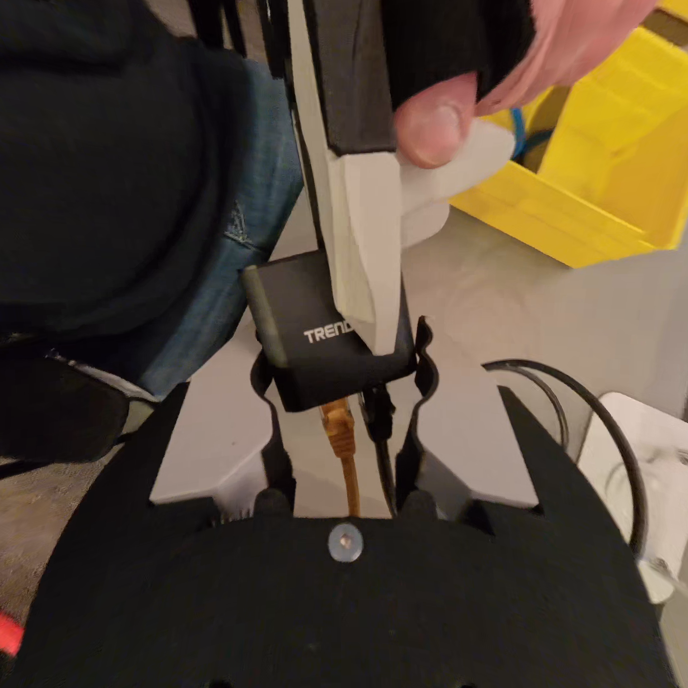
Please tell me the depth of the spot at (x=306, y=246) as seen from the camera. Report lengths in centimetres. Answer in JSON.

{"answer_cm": 35.2}

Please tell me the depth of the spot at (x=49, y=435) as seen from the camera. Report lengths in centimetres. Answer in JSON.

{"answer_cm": 24.6}

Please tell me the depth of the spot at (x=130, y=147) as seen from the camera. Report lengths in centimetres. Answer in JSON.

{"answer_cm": 22.9}

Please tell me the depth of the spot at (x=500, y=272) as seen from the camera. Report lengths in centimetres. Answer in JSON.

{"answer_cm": 37.6}

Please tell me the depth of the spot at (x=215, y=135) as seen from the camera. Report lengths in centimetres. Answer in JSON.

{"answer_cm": 32.2}

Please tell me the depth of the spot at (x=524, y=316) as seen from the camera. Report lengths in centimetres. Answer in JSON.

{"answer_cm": 37.4}

